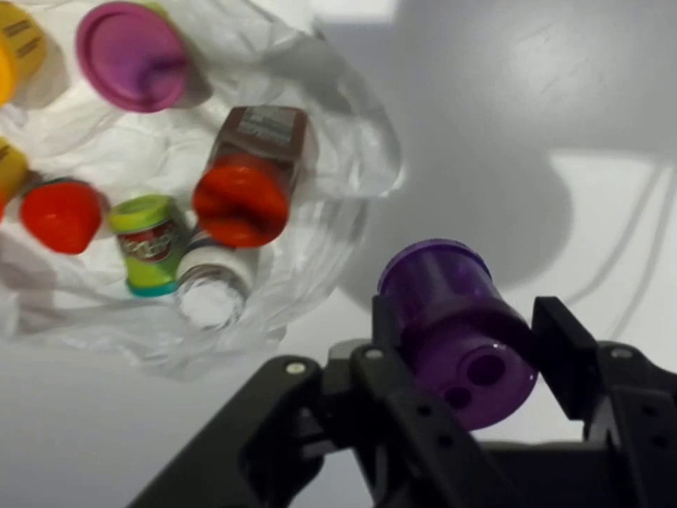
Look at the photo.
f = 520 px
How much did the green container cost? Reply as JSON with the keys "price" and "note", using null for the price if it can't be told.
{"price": null, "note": "The photo doesn't show what it cost."}

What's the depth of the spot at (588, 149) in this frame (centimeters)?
34 centimeters

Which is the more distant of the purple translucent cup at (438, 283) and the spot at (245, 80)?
The spot at (245, 80)

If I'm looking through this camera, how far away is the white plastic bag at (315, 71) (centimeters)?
27 centimeters

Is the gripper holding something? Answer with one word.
Yes

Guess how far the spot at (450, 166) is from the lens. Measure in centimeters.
35 centimeters

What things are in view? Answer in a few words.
Black gripper, purple object, white plastic bag, small colourful containers

